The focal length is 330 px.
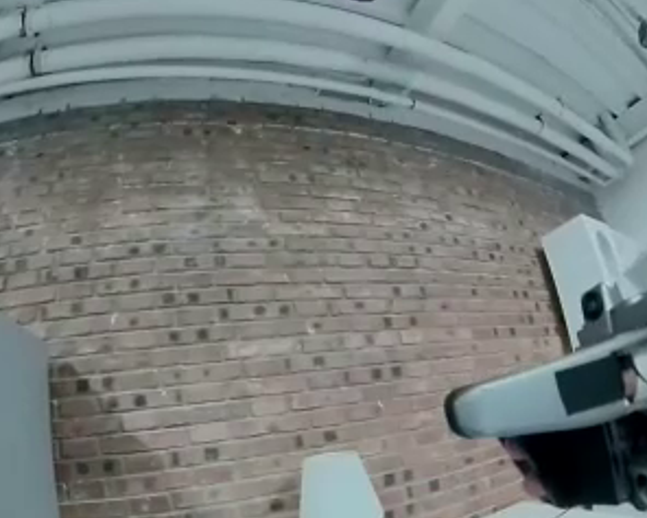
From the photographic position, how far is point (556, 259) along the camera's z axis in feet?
4.952

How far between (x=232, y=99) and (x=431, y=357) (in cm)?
128.4

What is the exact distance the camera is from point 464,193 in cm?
160.2

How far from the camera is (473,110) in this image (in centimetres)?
164.1

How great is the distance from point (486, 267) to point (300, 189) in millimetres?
844

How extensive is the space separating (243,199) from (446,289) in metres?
0.818

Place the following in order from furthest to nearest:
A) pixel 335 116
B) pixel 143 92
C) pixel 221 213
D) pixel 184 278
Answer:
pixel 335 116
pixel 143 92
pixel 221 213
pixel 184 278

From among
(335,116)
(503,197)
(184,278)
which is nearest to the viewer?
(184,278)

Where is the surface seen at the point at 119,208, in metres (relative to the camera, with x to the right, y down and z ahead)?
(-0.648, -0.201, 0.992)

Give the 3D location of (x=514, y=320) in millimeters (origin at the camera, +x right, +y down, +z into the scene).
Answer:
(834, 218, 1366)

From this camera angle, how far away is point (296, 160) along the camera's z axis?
1.321 meters

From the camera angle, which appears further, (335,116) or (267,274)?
(335,116)

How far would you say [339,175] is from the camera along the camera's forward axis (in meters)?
1.357

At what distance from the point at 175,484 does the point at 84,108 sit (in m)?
1.442

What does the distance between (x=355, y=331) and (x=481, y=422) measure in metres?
0.963

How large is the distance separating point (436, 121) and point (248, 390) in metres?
1.564

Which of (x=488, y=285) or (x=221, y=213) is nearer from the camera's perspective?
(x=221, y=213)

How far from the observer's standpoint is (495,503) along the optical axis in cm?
95.1

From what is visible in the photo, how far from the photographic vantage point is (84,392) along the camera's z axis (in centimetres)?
69.5

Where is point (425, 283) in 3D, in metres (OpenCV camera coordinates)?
(0.381, 0.079, 1.258)

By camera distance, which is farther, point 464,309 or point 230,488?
point 464,309

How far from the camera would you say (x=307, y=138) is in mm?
1401

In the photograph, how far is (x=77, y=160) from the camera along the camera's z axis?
40.66 inches
